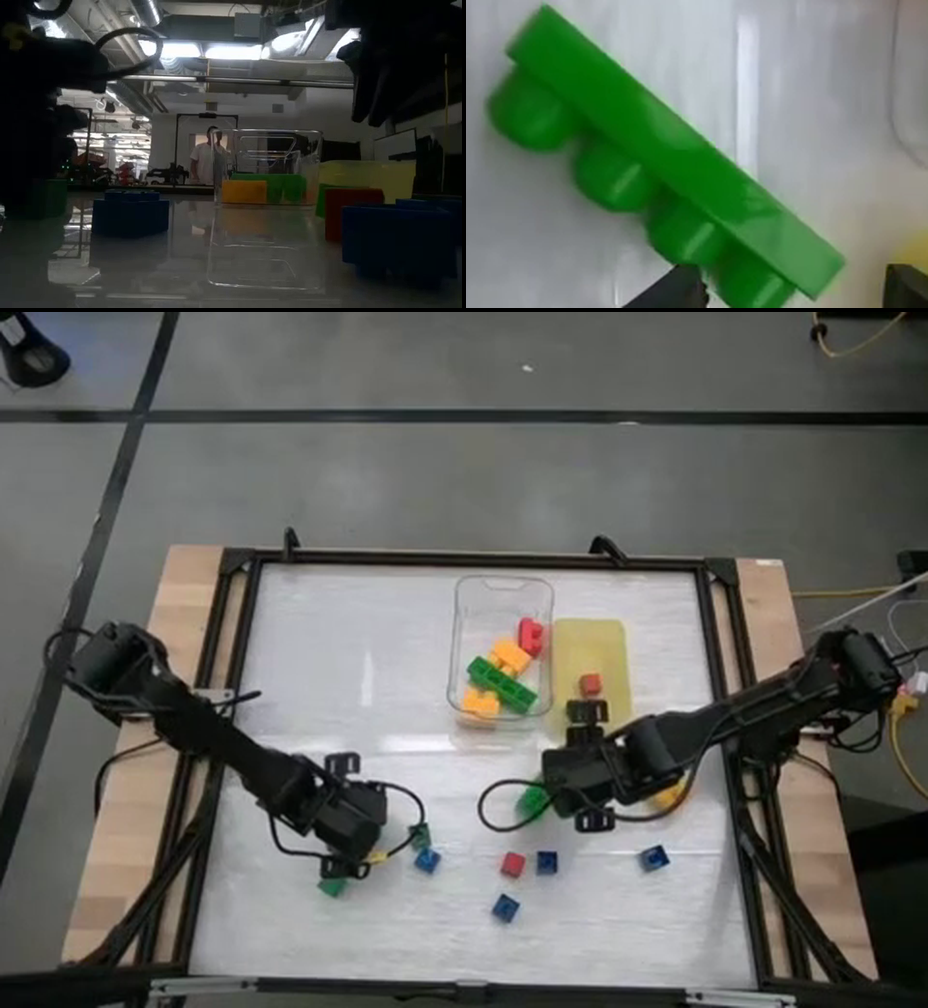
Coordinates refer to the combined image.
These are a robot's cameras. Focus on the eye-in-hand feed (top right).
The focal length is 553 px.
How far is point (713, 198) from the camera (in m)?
0.18
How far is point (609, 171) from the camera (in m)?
0.17
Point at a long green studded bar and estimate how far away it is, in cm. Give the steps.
Location: (660, 167)
Endpoints: (507, 54), (792, 295)
Span in pixels = sqrt((792 - 507)^2 + (295 - 54)^2) = 373 px
Real span: about 11.9 cm
Distance from the camera = focal length * real span / span in pixels = 553 * 11.9 / 373 = 17.6 cm
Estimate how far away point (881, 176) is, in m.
0.23
